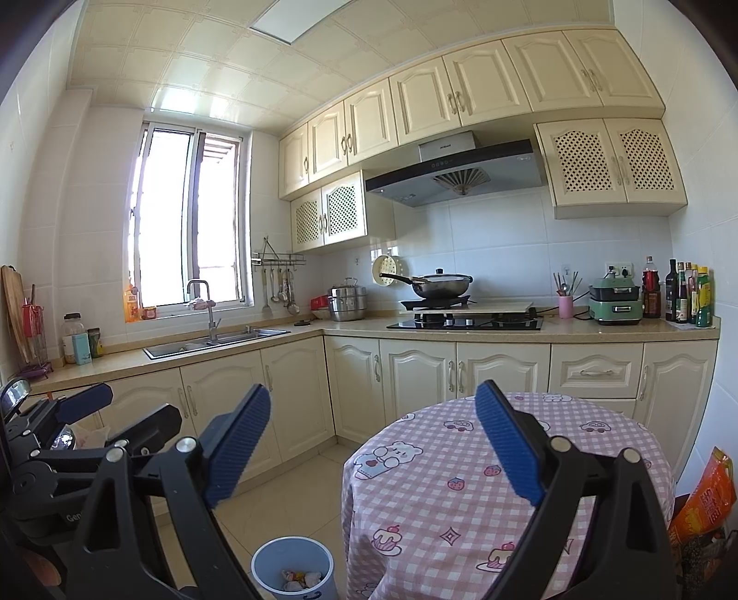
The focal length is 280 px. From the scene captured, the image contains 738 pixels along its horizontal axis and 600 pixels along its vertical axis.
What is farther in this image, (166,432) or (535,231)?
(535,231)

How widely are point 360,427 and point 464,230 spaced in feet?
4.435

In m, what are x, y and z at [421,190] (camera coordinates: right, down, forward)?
(0.285, -0.675, 1.518)

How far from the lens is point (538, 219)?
1370mm

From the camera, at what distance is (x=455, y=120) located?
1.162m

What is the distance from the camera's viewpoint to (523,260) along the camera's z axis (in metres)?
1.457

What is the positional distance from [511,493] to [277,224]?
2.201 m

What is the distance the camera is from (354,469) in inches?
17.32

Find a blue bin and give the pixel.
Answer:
(281, 560)

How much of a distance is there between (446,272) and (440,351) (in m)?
0.708

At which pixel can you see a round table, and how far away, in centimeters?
[513, 523], 24.8 centimeters

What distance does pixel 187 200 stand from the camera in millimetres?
1558

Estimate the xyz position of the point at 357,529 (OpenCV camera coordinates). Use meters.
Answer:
(-0.021, 0.307, 0.309)

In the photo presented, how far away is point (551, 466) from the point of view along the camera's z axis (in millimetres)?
68

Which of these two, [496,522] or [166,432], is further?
[496,522]

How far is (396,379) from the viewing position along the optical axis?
1.381 m

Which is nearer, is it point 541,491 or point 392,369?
point 541,491

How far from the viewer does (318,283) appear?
236.4cm

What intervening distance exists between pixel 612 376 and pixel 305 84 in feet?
7.418
